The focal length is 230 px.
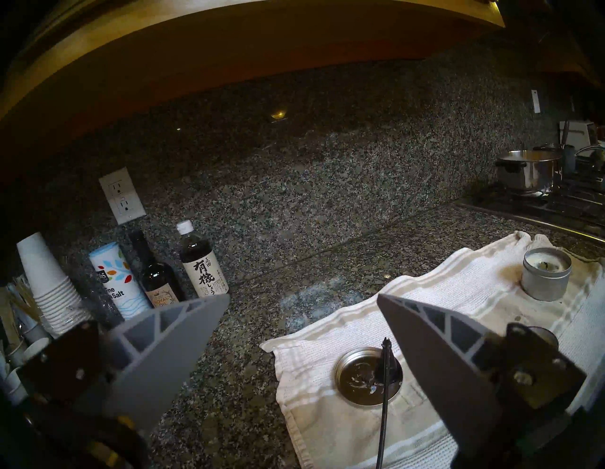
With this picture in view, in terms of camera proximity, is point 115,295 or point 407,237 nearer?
point 115,295

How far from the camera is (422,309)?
3.24 inches

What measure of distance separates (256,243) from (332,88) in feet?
1.39

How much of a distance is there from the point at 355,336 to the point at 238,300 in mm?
291

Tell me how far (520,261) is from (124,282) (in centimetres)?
78.3

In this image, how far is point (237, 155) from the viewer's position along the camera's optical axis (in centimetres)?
50.8

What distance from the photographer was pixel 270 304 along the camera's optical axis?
47.1cm

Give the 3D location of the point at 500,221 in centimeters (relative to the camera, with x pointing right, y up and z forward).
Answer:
(50.8, 3.5, 52.1)

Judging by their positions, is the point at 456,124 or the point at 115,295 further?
the point at 456,124

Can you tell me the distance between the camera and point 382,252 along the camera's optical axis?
55.0 cm

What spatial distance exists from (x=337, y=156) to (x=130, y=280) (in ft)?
1.84

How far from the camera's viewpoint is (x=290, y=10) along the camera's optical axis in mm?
272

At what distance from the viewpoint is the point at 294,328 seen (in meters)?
0.39

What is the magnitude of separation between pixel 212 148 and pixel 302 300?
0.38 meters

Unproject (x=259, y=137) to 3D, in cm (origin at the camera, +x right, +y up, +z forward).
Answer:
(-9.7, 22.4, 51.2)

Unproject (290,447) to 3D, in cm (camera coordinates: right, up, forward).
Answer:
(-1.2, -22.5, 21.1)

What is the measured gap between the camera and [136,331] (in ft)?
0.22

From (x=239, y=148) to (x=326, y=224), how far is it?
0.953 feet

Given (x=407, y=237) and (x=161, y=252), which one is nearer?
(x=161, y=252)

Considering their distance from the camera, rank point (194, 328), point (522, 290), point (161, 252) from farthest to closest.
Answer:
1. point (161, 252)
2. point (522, 290)
3. point (194, 328)

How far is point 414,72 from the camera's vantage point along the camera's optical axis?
57.8cm

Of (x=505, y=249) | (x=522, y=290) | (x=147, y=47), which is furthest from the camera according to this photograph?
(x=505, y=249)

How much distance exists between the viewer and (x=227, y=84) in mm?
456
